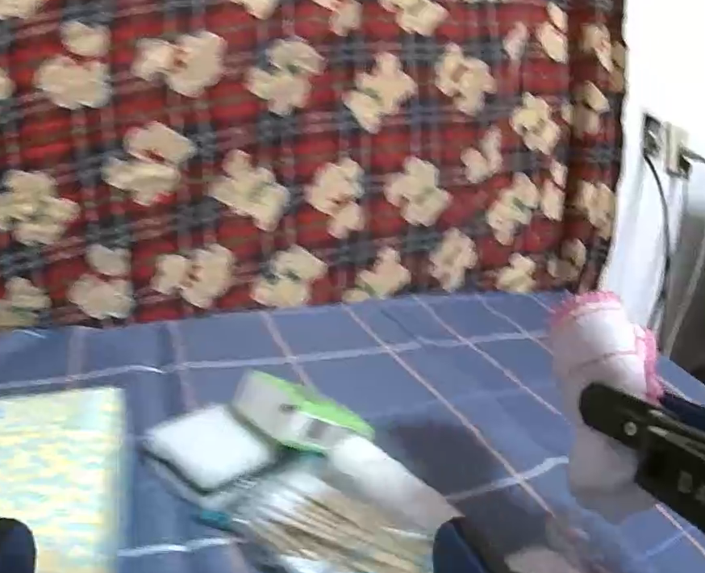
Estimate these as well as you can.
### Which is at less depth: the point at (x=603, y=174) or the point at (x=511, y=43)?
point at (x=511, y=43)

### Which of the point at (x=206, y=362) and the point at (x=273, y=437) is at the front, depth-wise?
point at (x=273, y=437)

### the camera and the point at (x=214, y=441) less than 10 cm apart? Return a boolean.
False

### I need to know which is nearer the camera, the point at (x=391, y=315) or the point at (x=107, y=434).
point at (x=107, y=434)

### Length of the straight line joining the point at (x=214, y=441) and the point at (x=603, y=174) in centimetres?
61.7

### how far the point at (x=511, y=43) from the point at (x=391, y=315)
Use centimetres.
35.4

